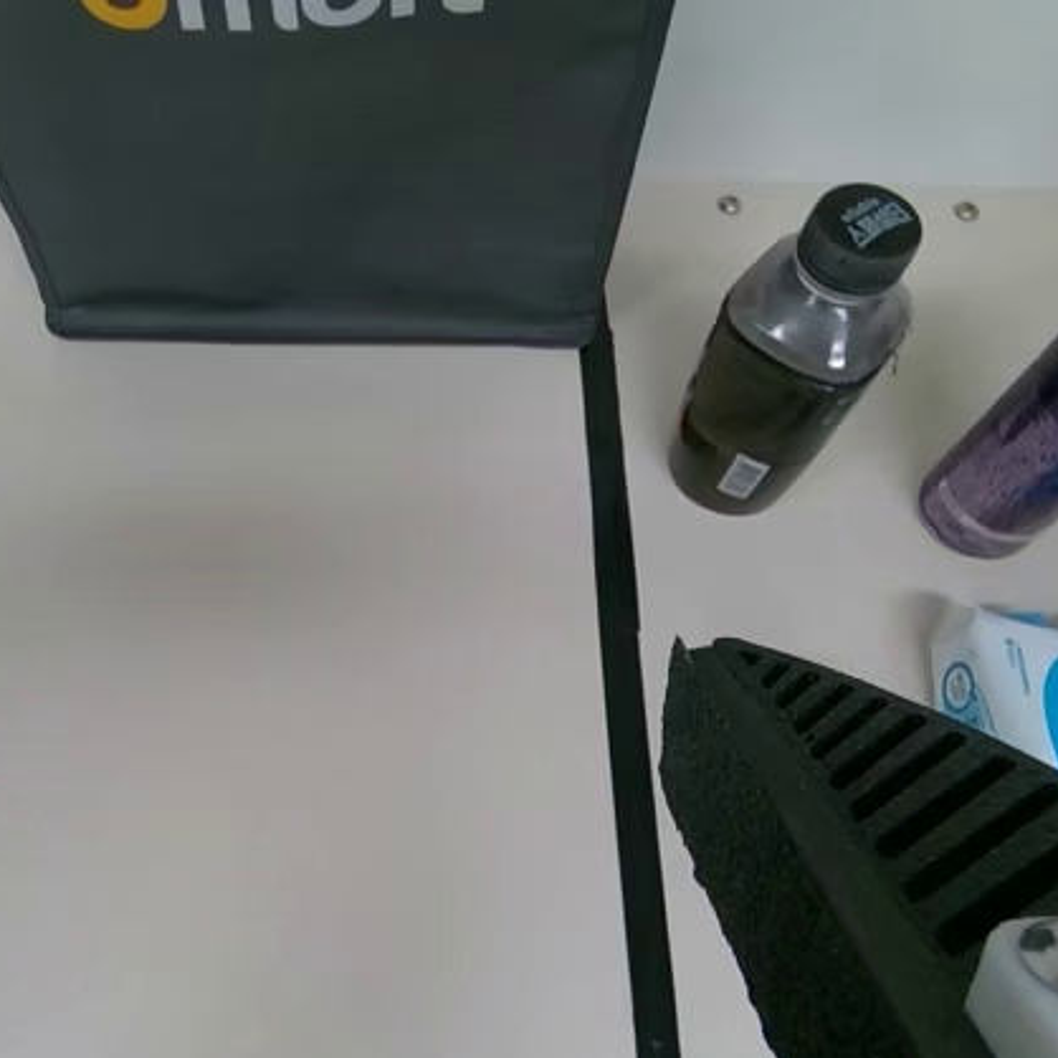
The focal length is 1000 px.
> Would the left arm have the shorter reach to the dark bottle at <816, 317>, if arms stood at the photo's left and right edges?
No
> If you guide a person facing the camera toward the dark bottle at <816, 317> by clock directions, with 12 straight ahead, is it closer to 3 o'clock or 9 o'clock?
9 o'clock
